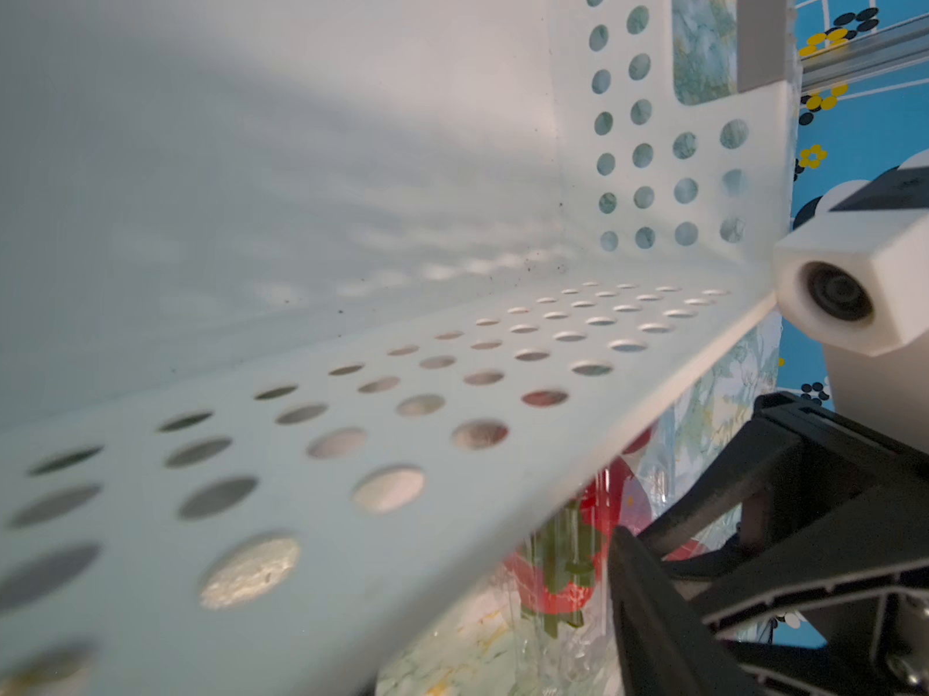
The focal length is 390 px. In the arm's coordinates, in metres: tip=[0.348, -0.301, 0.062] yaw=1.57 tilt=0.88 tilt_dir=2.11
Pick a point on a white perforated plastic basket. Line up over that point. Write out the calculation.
White perforated plastic basket: at (245, 194)
Going straight down, the gripper lands at: (391, 487)
Gap right in the picture ≈ -0.039 m
Gap up in the picture ≈ 0.081 m
Picture right, in the arm's axes = (cos(yaw), sin(yaw)) = (cos(1.57), sin(1.57)) = (0.001, 1.000)
Picture up, in the arm's axes = (-sin(yaw), cos(yaw)) = (-1.000, 0.001)
Move = gap right × picture right + gap up × picture up = -0.039 × (0.001, 1.000) + 0.081 × (-1.000, 0.001) = (-0.081, -0.039) m
New position = tip + move = (0.348, -0.301) + (-0.081, -0.039) = (0.267, -0.340) m
Length of the move = √((-0.081)² + (-0.039)²) = 0.090 m
Lined up already (within 0.02 m)? 0.090 ≥ 0.02, so no
